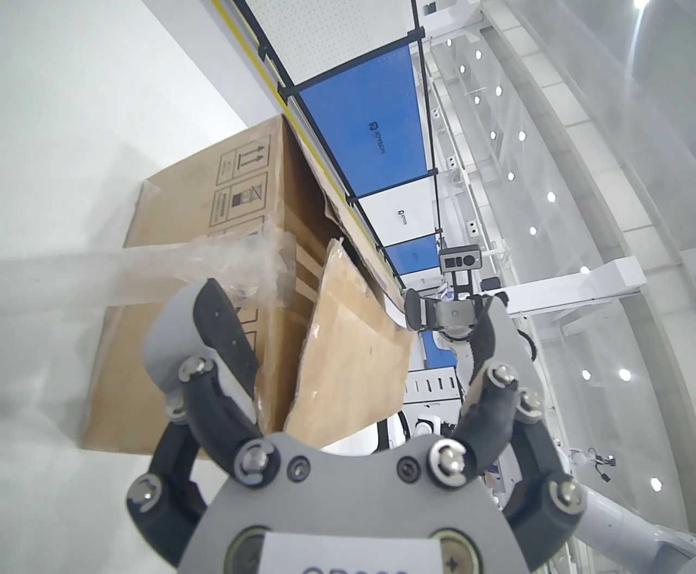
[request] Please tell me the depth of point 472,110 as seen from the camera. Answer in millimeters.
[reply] It's roughly 6966 millimeters from the lens.
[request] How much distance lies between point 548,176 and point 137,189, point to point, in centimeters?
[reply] The distance is about 771.3 centimeters.
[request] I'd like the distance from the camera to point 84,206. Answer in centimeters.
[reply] Estimated at 19.6 centimeters.
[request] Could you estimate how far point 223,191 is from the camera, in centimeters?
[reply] Around 19.9 centimeters.
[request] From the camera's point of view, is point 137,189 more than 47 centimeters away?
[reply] no
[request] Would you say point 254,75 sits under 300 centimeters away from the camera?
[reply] yes
